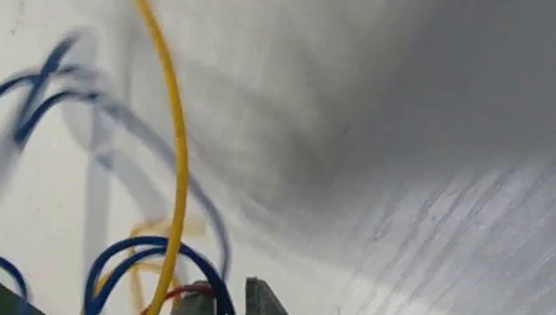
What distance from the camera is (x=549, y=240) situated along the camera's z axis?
0.122 metres

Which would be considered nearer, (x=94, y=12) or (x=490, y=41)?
(x=490, y=41)

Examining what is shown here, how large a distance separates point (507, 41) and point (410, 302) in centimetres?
7.9

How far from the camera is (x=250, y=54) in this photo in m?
0.129

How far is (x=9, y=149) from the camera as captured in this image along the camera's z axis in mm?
213

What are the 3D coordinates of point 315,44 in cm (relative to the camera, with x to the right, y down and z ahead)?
(0.7, -2.1, 11.9)

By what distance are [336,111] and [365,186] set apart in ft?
0.066

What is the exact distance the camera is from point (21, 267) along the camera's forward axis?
11.45 inches

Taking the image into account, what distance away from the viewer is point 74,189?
0.207 meters

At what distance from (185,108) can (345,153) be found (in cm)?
4.2

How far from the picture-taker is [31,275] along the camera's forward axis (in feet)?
0.955

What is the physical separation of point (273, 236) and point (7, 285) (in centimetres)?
22.2

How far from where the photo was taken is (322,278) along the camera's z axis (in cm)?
17.0

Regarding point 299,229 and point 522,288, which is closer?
point 522,288

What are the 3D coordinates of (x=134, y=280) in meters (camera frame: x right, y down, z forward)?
(-0.057, 0.047, 0.231)

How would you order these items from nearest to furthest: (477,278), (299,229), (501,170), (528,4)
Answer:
(528,4) → (501,170) → (477,278) → (299,229)

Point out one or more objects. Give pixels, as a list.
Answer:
- yellow-orange wire (168, 61)

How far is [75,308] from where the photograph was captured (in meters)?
0.291
